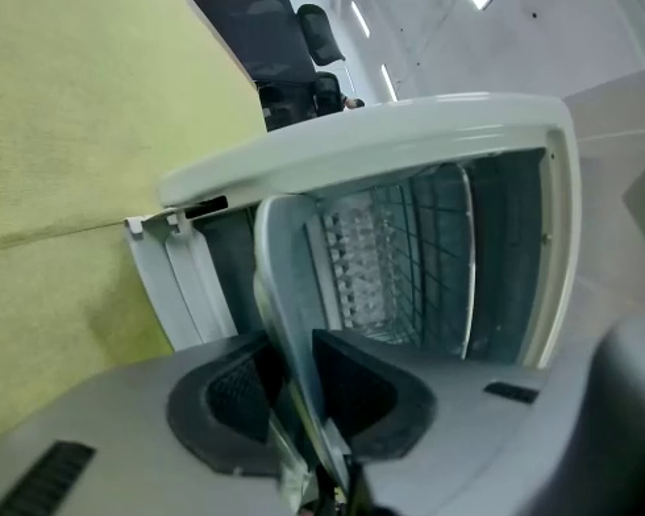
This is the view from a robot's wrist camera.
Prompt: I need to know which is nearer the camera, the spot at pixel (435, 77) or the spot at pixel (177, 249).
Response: The spot at pixel (177, 249)

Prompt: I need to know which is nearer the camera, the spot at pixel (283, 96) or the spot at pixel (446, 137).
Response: The spot at pixel (446, 137)

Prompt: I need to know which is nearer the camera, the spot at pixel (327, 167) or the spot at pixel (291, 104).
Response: The spot at pixel (327, 167)

